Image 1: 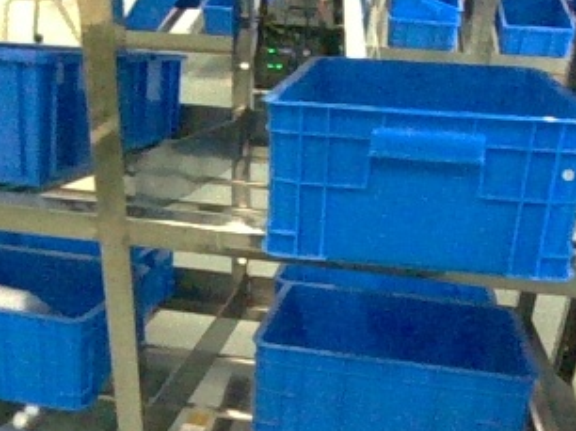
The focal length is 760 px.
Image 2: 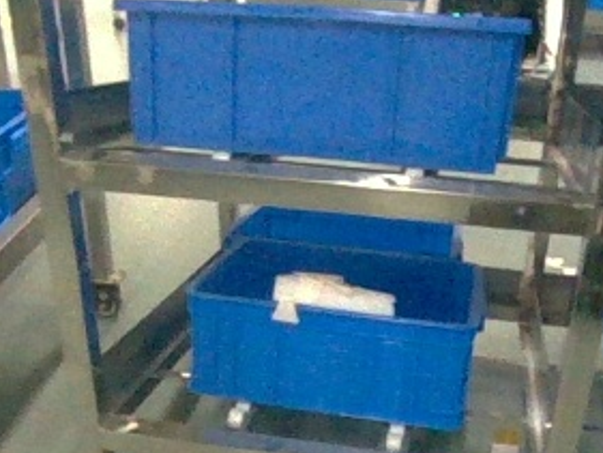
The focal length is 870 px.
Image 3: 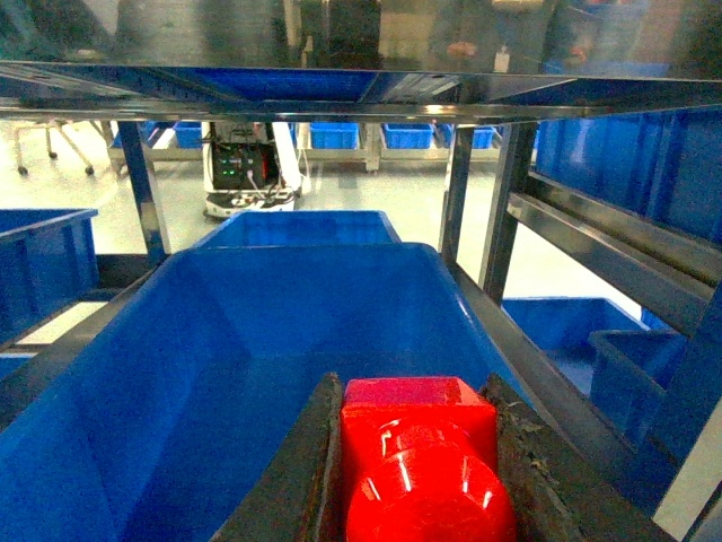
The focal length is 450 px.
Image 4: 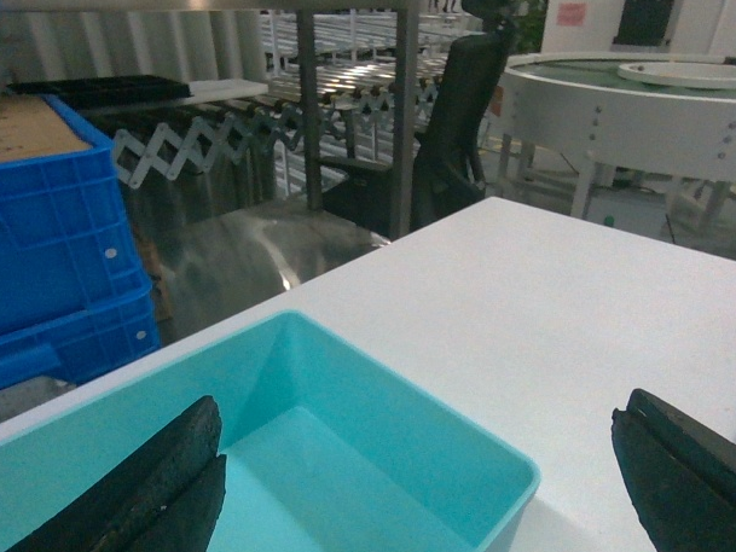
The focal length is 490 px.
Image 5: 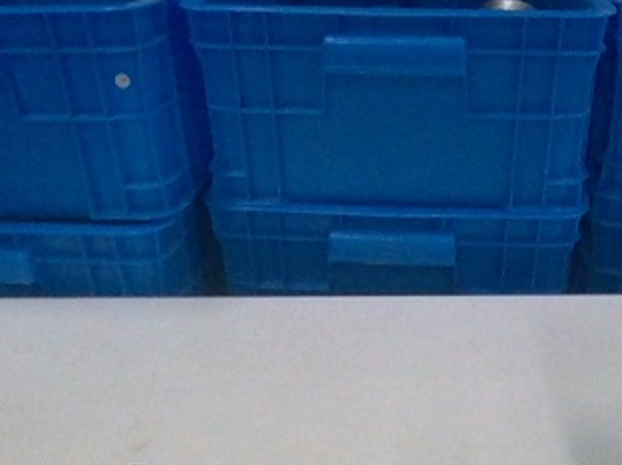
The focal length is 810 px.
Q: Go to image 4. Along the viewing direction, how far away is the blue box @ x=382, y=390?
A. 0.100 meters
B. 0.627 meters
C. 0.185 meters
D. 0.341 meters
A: D
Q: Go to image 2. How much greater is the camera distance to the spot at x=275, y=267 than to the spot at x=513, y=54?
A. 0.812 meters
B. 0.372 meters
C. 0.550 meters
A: C
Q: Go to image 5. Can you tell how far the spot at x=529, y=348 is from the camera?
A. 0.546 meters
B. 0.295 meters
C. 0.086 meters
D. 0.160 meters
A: A
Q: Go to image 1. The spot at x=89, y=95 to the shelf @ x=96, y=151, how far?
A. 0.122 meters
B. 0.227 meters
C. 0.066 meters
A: C
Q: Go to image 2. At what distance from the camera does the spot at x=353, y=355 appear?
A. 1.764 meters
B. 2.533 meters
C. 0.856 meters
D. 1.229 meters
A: D
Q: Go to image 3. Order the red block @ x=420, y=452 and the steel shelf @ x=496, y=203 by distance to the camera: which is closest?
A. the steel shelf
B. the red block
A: B
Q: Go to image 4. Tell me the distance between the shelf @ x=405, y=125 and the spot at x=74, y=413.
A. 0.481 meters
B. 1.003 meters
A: B
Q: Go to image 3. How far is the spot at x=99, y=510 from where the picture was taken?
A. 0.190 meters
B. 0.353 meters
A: B
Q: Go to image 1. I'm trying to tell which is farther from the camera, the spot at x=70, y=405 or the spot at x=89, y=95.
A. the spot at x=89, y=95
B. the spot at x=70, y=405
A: B
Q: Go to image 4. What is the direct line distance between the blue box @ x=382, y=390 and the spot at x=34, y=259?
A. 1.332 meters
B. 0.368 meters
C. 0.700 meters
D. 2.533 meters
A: B
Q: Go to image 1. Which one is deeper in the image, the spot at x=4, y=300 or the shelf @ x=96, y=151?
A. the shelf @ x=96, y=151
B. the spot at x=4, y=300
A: B
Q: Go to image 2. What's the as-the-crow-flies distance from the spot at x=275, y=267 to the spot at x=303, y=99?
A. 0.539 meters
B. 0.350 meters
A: A
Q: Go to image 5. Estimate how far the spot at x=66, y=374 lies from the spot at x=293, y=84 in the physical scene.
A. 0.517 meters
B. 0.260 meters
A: B
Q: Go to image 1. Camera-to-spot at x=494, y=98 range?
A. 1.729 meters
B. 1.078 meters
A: B
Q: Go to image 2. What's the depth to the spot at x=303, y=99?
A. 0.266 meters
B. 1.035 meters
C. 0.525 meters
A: B
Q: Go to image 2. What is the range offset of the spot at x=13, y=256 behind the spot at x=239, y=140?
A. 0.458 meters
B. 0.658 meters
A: A
